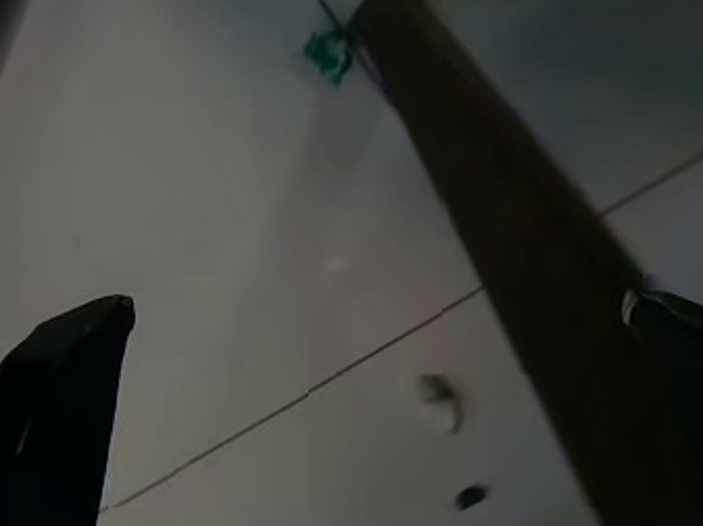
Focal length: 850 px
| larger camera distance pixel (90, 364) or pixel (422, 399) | pixel (422, 399) |
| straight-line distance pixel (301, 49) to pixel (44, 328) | 58.1 centimeters |
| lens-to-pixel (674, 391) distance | 10.0 centimeters |
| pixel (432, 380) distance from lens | 83.3 centimeters |
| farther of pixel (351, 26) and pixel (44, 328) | pixel (351, 26) |
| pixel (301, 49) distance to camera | 65.3 centimeters |
